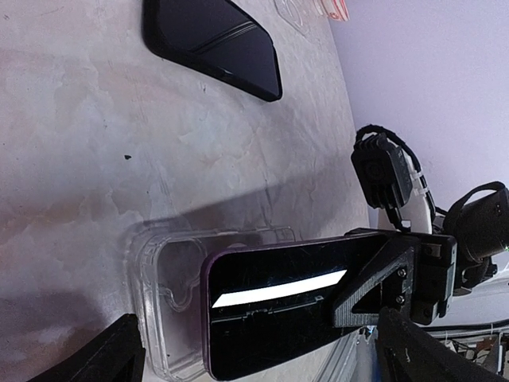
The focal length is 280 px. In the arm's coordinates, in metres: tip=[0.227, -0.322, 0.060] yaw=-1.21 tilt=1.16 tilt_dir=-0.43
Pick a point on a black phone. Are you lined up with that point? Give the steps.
Black phone: pixel (209, 36)
Spot straight below the gripper: (161, 313)
Offset right in the picture ≈ 0.010 m
Offset up in the picture ≈ 0.165 m
Picture right, in the arm's axes = (cos(yaw), sin(yaw)) = (cos(-1.21), sin(-1.21)) = (0.353, -0.936)
Picture up, in the arm's axes = (-sin(yaw), cos(yaw)) = (0.936, 0.353)
Move = offset right × picture right + offset up × picture up = 0.010 × (0.353, -0.936) + 0.165 × (0.936, 0.353) = (0.158, 0.049) m
Target = tip + move = (0.227, -0.322) + (0.158, 0.049) = (0.385, -0.273) m
Distance to move = √(0.158² + 0.049²) = 0.165 m
Lined up (within 0.02 m)? 0.165 ≥ 0.02, so no
